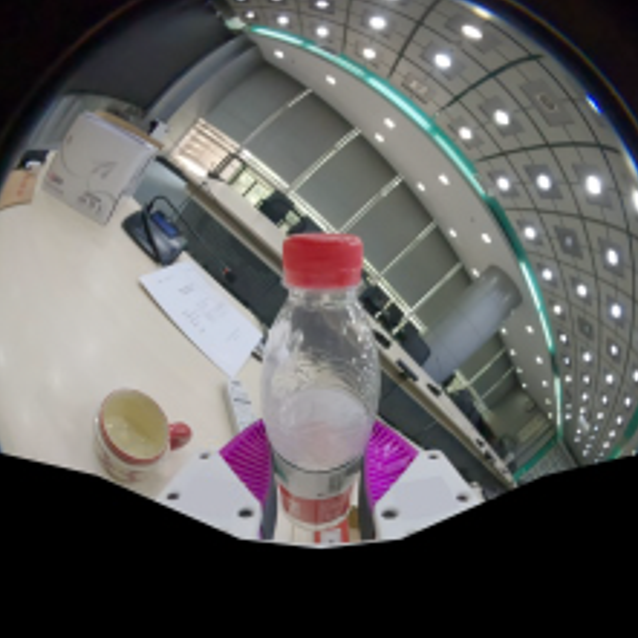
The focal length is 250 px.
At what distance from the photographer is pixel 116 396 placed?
17.7 centimetres

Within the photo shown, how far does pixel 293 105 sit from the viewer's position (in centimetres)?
353.0

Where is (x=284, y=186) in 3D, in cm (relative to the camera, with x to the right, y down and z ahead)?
(-66.9, -254.0, 432.8)

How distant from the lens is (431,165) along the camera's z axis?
315.3 cm

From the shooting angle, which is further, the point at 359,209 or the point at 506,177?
the point at 359,209

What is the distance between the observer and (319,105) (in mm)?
3573

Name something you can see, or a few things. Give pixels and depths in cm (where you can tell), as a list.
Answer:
- cream mug (134,434): 16.8 cm
- pale table (85,316)
- clear plastic water bottle (319,379)

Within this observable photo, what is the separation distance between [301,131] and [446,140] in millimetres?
2857

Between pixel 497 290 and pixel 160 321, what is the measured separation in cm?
493.9

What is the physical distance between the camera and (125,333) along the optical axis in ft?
1.078

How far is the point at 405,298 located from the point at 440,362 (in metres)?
1.934

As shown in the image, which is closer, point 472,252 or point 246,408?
point 246,408

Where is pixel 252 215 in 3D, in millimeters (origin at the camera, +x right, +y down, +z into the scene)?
(-555, -865, 1928)

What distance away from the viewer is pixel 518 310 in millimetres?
4100

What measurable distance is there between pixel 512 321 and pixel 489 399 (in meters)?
3.590

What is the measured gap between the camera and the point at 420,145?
2881 millimetres

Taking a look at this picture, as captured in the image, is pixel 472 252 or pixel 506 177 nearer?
pixel 506 177

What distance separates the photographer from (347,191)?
451.5cm
